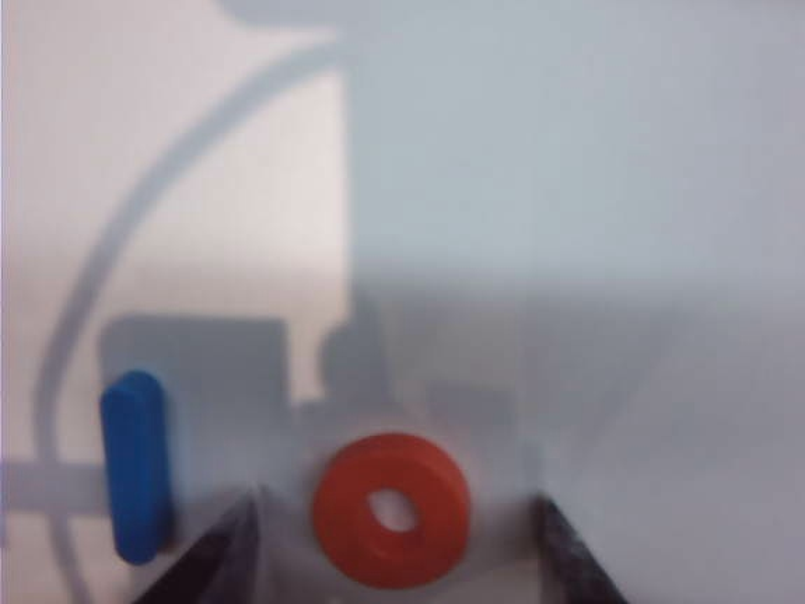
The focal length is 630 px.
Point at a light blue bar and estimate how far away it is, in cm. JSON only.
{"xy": [137, 464], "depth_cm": 9.9}
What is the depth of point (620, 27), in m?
0.08
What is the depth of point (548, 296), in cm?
9.4
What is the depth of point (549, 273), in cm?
9.3
